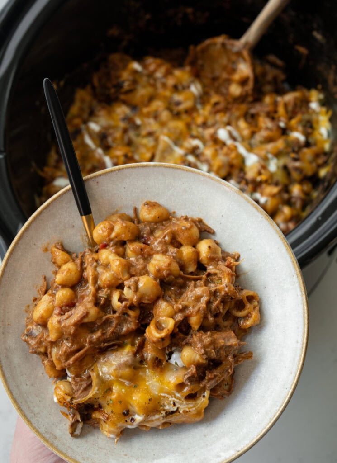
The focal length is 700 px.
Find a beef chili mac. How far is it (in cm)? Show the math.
Position in the image: (202, 130)
Edge pixels: (70, 109), (329, 148)
Size in pixels = sqrt((329 - 70)^2 + (148 - 109)^2) = 262 px
Physical size: about 27.0 cm
Distance from the camera = focal length * physical size / size in pixels = 700 * 27.0 / 262 = 72.1 cm
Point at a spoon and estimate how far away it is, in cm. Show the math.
Position in the image: (70, 158)
Edge pixels: (46, 78), (95, 245)
Size in pixels = sqrt((95 - 46)^2 + (245 - 78)^2) = 174 px
Physical size: about 11.5 cm
Distance from the camera = focal length * physical size / size in pixels = 700 * 11.5 / 174 = 46.3 cm
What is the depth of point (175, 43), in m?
0.800
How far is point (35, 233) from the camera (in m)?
0.478
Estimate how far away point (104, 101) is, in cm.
76.2
